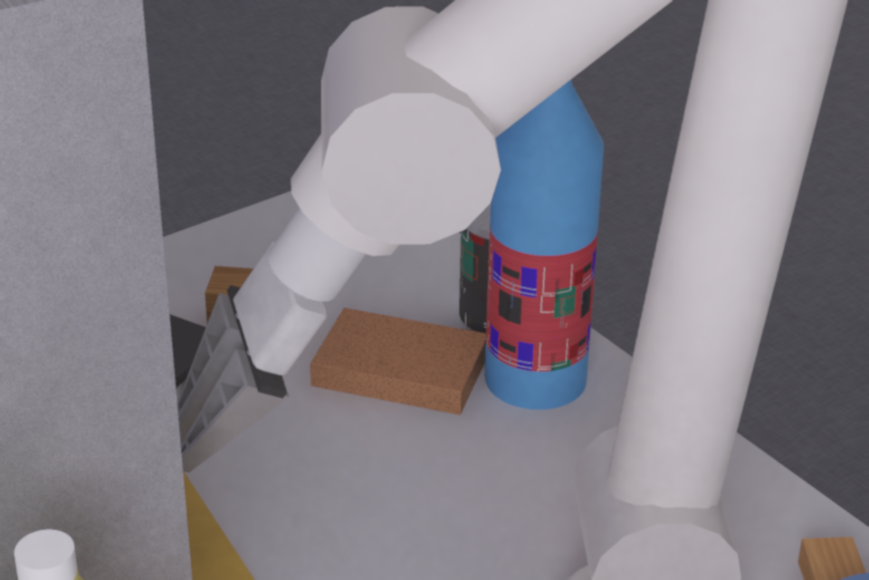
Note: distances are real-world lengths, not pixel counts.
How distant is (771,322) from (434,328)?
155.1 centimetres

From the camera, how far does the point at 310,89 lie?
3.70m

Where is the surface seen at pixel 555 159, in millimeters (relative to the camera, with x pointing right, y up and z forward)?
(93, 101, 1412)

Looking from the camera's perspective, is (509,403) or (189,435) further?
(509,403)

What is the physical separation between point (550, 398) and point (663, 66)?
235.8 centimetres

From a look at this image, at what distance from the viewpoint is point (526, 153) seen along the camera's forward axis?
1.42 m

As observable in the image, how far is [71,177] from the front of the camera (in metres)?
0.92

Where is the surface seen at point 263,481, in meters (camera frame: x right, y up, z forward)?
(-0.136, -0.153, 1.463)

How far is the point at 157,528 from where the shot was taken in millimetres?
1075

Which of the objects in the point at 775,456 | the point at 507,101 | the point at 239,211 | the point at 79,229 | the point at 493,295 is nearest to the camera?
the point at 79,229

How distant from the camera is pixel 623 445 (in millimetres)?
1194

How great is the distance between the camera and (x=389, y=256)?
1737 millimetres

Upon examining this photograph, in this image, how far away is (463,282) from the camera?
1.61 meters

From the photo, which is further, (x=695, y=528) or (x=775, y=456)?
(x=775, y=456)

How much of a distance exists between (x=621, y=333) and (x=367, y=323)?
145.8cm

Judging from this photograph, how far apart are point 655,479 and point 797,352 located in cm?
184.7

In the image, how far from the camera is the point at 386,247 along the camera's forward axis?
3.530 feet
